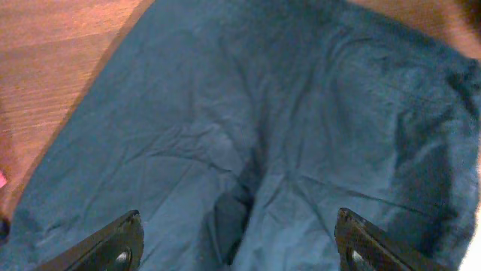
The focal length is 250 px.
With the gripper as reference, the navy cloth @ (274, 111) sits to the right.
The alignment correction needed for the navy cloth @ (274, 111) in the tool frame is 4.5 centimeters right and 4.2 centimeters down.
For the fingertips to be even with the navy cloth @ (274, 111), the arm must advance 23.5 centimeters.
